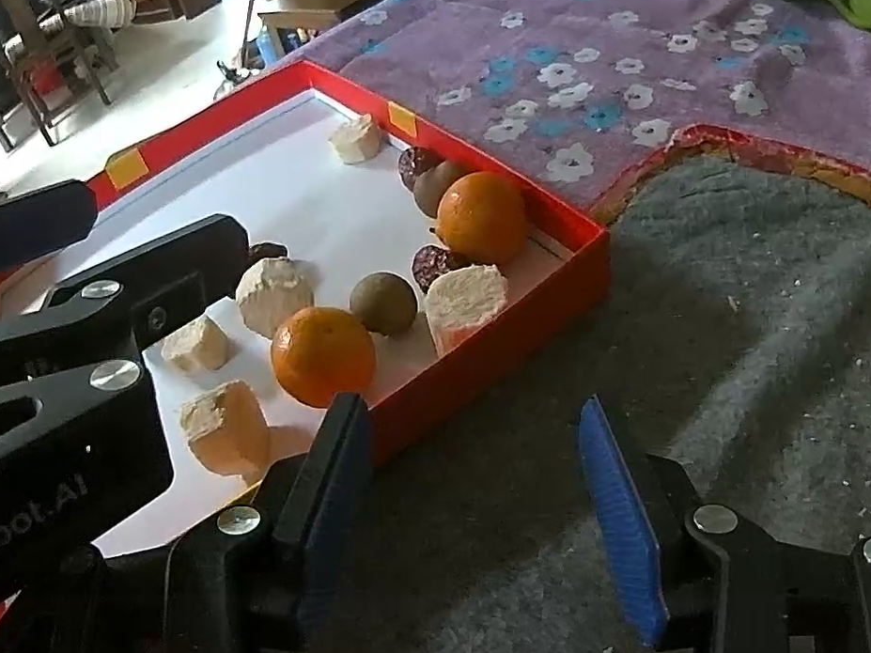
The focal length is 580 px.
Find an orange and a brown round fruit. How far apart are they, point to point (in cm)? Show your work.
Orange: at (321, 348), depth ≈ 17.4 cm
Brown round fruit: at (384, 301), depth ≈ 19.7 cm
Gap in the image plane ≈ 2.1 cm
Depth gap = 19.7 − 17.4 = 2.3 cm
Total distance = √(gap in the image plane² + depth gap²) = √(2.1² + 2.3²) = 3.1 cm
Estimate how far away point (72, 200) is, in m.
0.139
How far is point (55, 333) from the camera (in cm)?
7.2
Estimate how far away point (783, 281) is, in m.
0.193
